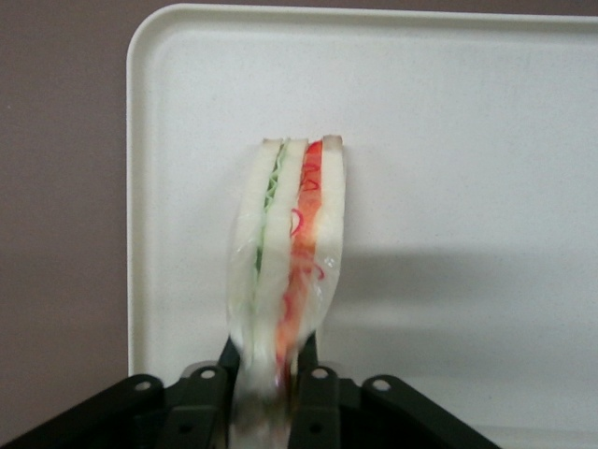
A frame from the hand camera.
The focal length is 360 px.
Which is nearer in depth, the surface at column 160, row 347 or the surface at column 326, row 154?
a) the surface at column 160, row 347 b) the surface at column 326, row 154
Answer: b) the surface at column 326, row 154
Which is nearer in depth, the surface at column 225, row 376 or the surface at column 127, row 273?
a) the surface at column 225, row 376 b) the surface at column 127, row 273
Answer: a) the surface at column 225, row 376
How far away from the viewer does the surface at column 285, row 56 sit?
a) 65 millimeters b) 214 millimeters c) 144 millimeters d) 97 millimeters
Answer: b) 214 millimeters
In the actual world, the surface at column 225, row 376 is how far from the surface at column 127, row 273?
a) 132 millimeters b) 34 millimeters c) 68 millimeters d) 259 millimeters
Answer: a) 132 millimeters
Quick check: how far is the surface at column 285, row 56 from the surface at column 326, row 154?
a) 129 millimeters b) 235 millimeters c) 428 millimeters d) 70 millimeters
Answer: d) 70 millimeters
